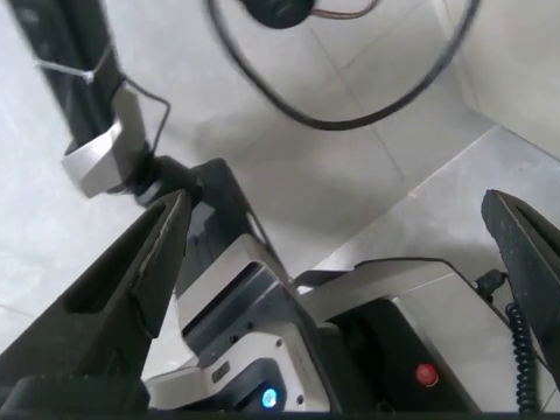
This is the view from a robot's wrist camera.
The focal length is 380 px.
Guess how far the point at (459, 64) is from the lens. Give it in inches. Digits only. 29.5
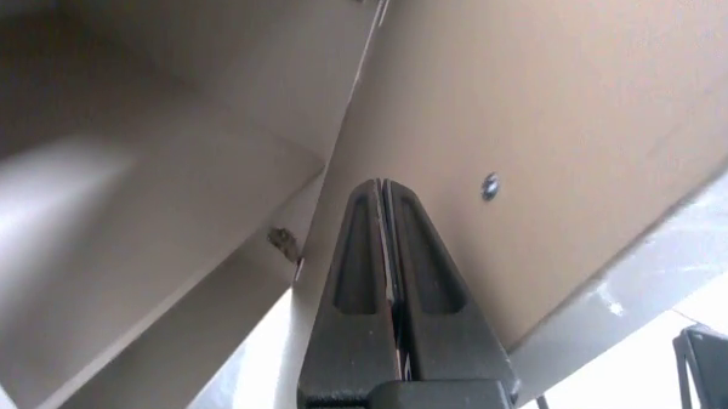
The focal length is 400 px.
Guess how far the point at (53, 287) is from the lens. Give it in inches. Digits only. 9.8
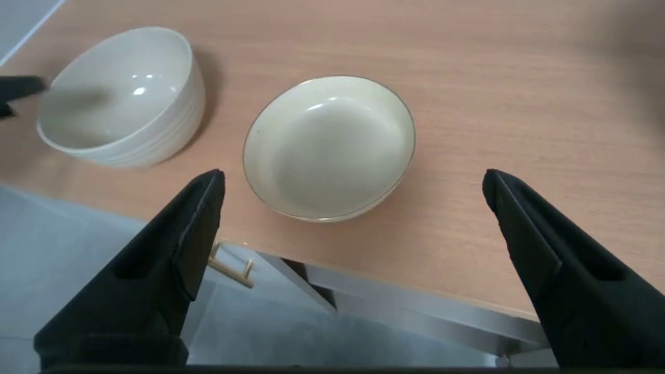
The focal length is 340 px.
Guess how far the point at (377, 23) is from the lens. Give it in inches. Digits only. 12.8
